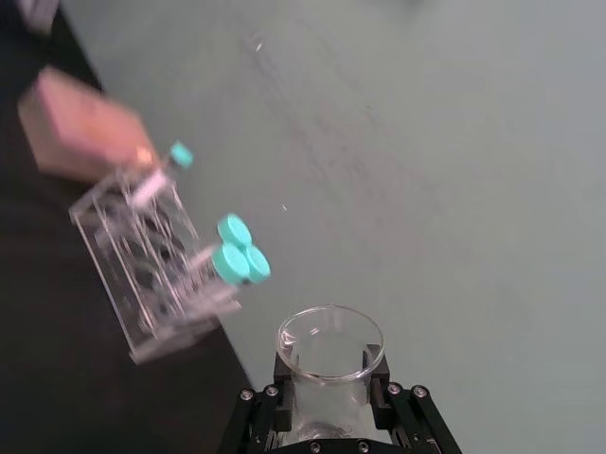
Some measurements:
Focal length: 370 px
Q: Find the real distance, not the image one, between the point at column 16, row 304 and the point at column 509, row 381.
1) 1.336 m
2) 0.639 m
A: 2
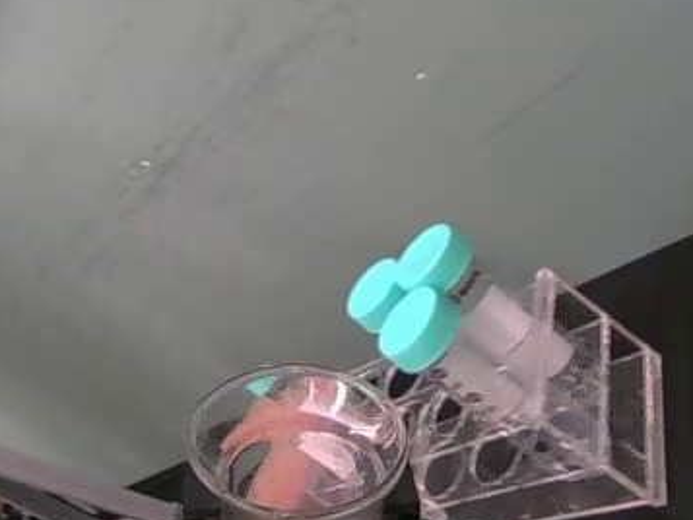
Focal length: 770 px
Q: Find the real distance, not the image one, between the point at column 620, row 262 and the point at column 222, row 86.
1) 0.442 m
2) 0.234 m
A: 1
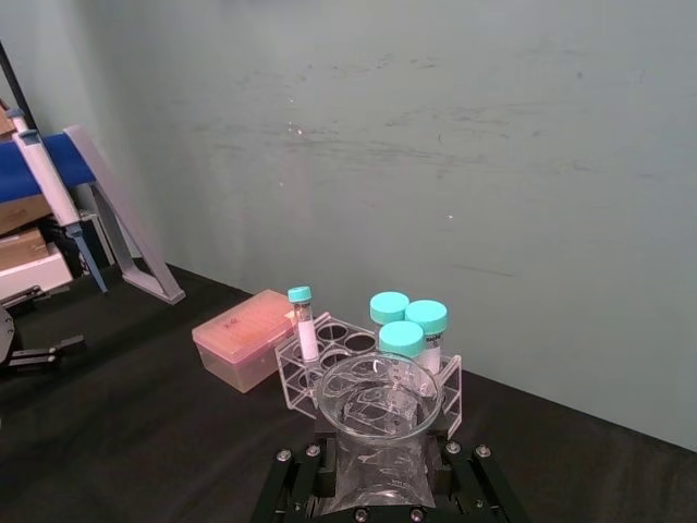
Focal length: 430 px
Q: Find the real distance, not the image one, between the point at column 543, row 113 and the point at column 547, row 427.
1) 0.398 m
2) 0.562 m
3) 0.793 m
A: 1
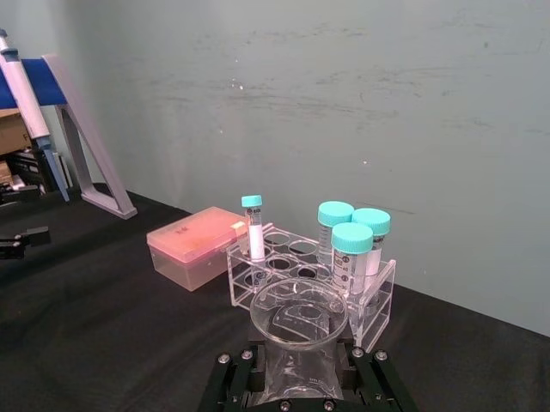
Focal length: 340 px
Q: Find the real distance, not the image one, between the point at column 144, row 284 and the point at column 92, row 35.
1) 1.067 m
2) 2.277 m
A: 1
